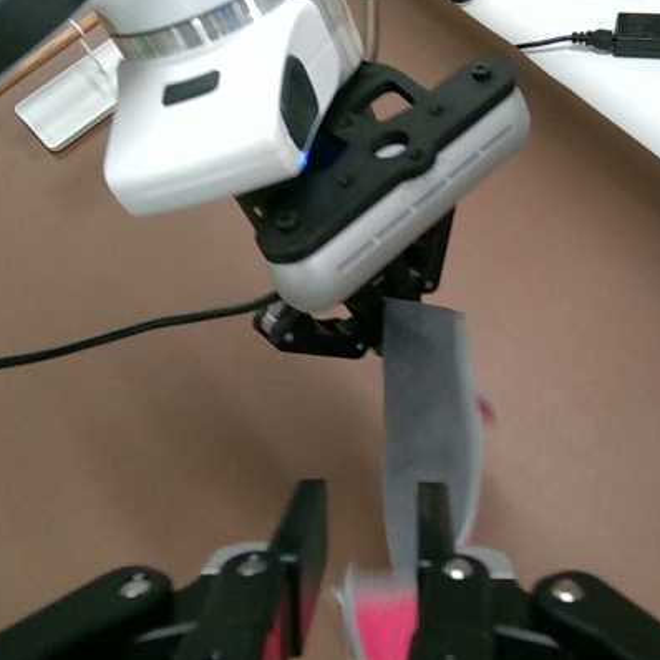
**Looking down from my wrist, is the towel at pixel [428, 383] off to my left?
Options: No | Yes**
No

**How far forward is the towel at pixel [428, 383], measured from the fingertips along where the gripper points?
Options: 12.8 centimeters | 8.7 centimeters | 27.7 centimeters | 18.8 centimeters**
12.8 centimeters

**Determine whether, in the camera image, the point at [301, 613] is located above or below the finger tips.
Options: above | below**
below

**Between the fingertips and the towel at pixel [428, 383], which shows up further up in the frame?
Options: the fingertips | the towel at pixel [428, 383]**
the towel at pixel [428, 383]

